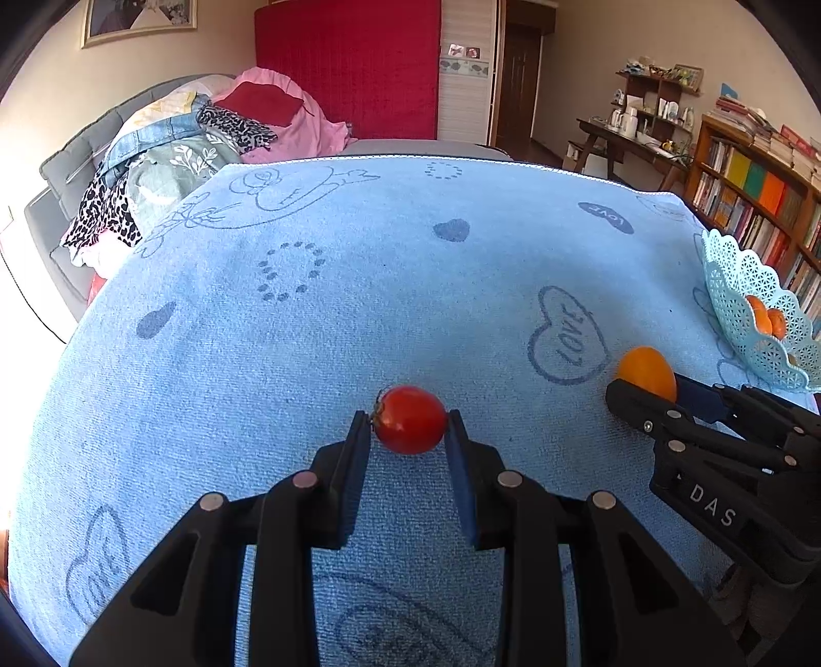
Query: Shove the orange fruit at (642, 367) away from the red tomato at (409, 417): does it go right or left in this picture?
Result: Right
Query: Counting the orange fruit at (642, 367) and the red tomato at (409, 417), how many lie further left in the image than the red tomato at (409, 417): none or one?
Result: None
